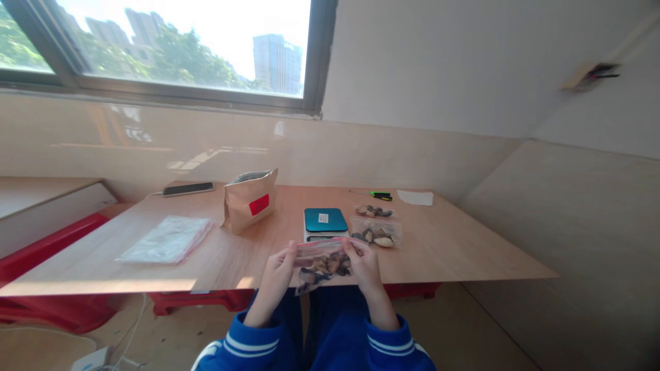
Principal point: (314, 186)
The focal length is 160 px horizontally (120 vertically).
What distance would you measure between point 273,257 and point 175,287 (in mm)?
243

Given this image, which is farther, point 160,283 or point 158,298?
point 158,298

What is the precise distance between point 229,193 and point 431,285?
126.6 cm

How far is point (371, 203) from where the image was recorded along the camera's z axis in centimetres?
68.8

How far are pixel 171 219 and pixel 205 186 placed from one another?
24.2 centimetres

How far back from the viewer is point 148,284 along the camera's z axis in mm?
333

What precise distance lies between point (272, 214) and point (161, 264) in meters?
0.299

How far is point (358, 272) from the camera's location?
283 millimetres

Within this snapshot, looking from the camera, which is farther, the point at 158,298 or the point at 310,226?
the point at 158,298

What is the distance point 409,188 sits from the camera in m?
0.784

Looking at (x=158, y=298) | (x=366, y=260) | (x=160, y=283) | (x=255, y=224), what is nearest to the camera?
(x=366, y=260)

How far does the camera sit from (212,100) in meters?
0.540

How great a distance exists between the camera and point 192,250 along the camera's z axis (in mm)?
404

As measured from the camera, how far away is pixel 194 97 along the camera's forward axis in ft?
1.783

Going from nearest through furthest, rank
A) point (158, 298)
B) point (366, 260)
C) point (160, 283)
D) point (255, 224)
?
point (366, 260), point (160, 283), point (255, 224), point (158, 298)

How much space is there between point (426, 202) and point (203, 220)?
0.859 metres

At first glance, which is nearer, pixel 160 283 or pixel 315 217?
pixel 160 283

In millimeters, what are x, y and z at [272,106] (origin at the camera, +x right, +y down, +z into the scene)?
(-144, -362, 559)

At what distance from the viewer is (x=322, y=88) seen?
53.5 cm

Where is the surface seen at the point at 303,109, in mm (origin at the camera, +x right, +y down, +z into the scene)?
(-40, -358, 574)

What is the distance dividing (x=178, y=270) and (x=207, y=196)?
1.131 ft

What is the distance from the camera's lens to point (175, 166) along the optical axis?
219.1 centimetres

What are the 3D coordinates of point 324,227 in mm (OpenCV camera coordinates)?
(28, 165, 497)
